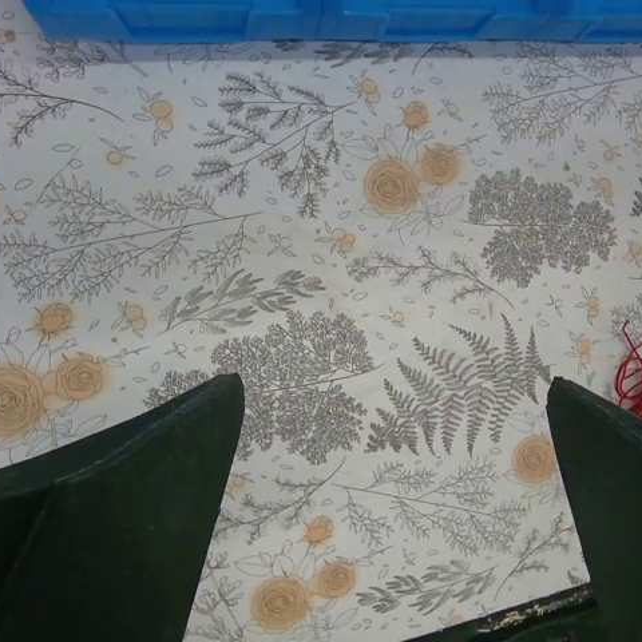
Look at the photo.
Is the blue bin near (x=308, y=26) further left than the gripper is?
(1) No
(2) Yes
2
How far is it, along the gripper's heading, from the fingertips to the blue bin near (x=308, y=26)?
(1) 10.2 in
(2) 6.5 in
1
